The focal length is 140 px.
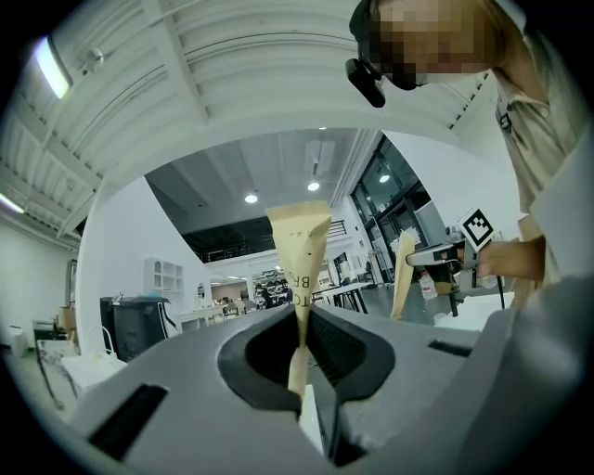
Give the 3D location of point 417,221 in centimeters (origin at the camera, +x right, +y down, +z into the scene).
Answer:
(341.0, -41.6, 331.7)

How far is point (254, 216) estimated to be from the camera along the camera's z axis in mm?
7426

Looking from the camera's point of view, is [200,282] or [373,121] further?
[200,282]

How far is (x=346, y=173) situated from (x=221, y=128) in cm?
559.5

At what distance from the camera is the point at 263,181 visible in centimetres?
670.8

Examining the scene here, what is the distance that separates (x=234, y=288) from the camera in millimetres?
9271

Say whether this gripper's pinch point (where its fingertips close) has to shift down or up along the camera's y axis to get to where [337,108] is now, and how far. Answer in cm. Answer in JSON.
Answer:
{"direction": "up", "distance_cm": 129.2}

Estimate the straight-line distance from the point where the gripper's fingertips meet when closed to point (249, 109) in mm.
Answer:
1592

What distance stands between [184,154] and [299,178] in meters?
6.43

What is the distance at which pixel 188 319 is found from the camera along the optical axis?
231.0 cm

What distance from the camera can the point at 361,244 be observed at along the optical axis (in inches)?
247.82

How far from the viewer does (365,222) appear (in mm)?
6164

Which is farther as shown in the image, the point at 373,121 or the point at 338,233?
the point at 338,233

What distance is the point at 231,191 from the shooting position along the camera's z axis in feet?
22.46

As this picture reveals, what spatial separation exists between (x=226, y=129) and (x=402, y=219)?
4987 millimetres

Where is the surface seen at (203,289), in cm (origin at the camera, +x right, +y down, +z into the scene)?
(-314.0, 179.9, 393.7)

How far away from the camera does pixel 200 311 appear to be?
2935 mm

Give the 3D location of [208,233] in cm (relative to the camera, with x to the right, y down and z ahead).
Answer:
(-558.2, -14.5, 777.1)

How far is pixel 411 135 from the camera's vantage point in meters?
2.40

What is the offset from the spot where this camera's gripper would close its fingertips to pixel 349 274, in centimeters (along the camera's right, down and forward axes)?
(271.3, 202.1, 702.2)

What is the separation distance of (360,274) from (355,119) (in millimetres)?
6406

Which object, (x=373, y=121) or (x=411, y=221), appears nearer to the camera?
(x=373, y=121)

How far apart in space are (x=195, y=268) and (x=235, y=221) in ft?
12.92

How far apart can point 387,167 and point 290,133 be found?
371.8 centimetres

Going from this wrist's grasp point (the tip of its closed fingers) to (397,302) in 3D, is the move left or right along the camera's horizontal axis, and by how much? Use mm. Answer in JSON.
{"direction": "right", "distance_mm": 216}

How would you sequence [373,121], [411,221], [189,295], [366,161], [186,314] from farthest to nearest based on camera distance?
[366,161] → [411,221] → [189,295] → [186,314] → [373,121]

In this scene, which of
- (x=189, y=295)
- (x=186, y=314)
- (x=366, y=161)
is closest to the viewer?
(x=186, y=314)
